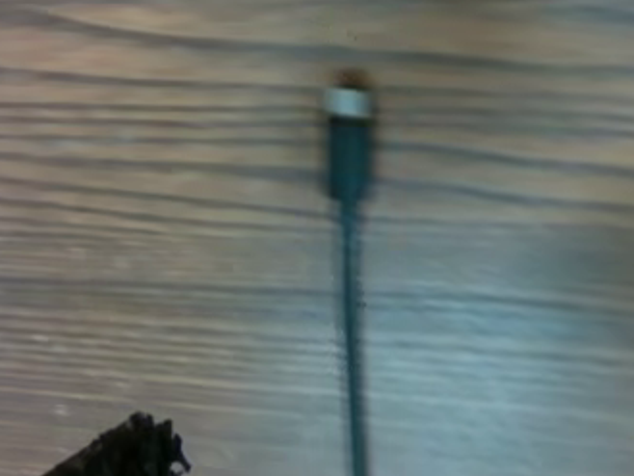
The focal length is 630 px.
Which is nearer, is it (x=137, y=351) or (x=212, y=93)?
(x=212, y=93)

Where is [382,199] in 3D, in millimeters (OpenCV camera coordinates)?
(17, -10, 158)

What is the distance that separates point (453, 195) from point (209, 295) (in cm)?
7.4

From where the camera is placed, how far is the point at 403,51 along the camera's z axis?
142 millimetres

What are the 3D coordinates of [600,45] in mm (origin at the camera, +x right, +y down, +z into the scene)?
(63, -43, 131)

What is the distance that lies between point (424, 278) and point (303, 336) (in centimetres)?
4.0

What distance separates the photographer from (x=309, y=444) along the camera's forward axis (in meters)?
0.20

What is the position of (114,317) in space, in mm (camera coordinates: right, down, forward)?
(-57, 23, 192)

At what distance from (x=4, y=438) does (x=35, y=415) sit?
1.7cm

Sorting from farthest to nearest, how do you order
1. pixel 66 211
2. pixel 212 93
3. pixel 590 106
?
pixel 66 211, pixel 212 93, pixel 590 106

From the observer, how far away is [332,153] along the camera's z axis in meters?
0.15

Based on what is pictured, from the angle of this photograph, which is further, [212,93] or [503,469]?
[503,469]

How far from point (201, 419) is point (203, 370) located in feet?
0.06

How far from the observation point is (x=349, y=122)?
0.15m

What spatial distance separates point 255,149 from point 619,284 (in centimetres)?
10.0

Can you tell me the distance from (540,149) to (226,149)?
78mm

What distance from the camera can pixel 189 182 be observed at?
16.8 centimetres

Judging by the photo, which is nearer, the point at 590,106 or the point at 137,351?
the point at 590,106

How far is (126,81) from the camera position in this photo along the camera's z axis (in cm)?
16.1

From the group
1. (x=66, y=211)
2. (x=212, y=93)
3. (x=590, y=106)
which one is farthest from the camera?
(x=66, y=211)

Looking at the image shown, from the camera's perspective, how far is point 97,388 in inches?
8.05

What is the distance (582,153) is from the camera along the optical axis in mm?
142

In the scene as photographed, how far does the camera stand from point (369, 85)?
0.15m
